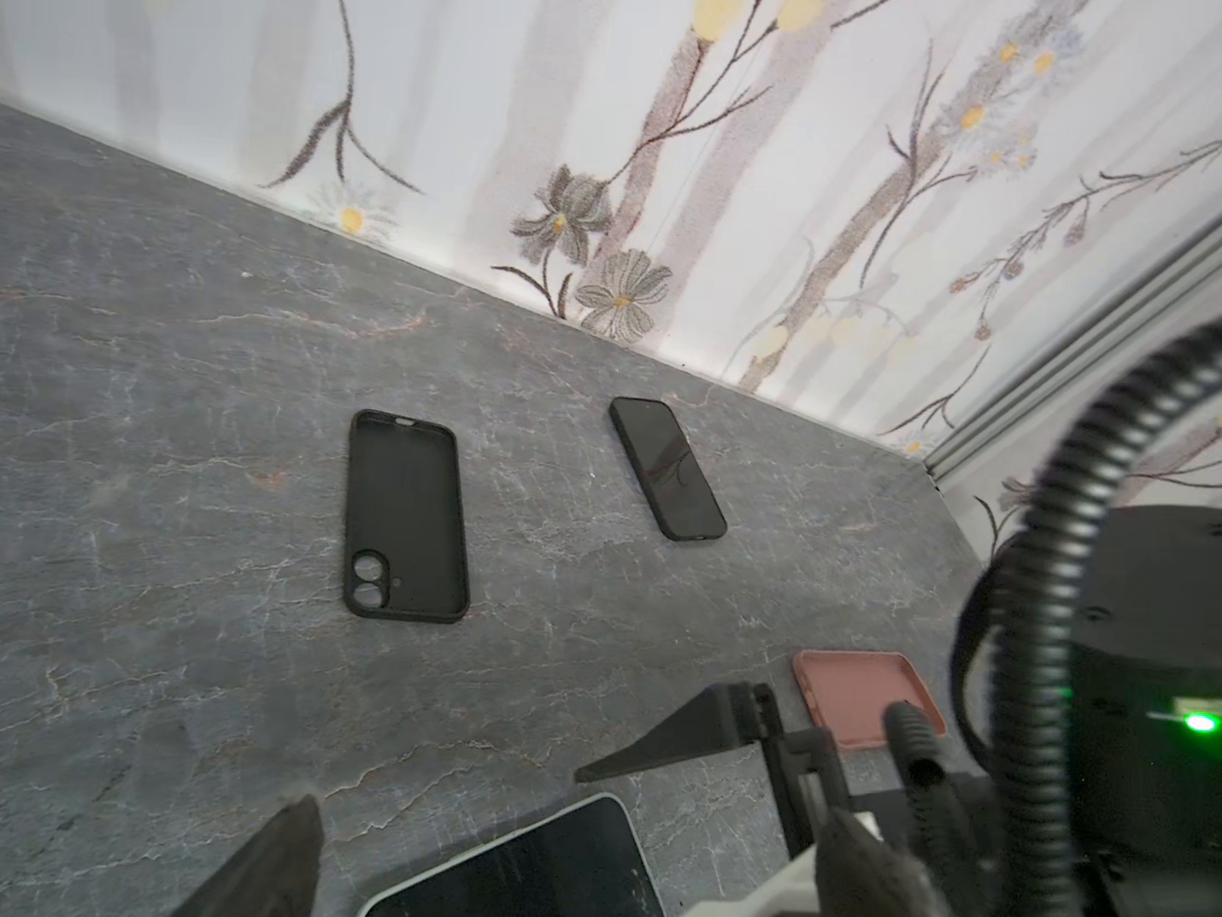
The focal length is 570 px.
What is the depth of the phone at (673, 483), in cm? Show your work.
Actual size ≈ 15.1 cm
Edges: (632, 397), (700, 539)
Apparent size = sqrt((700 - 632)^2 + (539 - 397)^2) = 157 px
Depth = focal length * actual size / apparent size = 570 * 15.1 / 157 = 54.8 cm
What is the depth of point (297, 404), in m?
0.39
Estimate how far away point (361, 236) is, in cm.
55.9
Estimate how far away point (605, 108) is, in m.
0.51
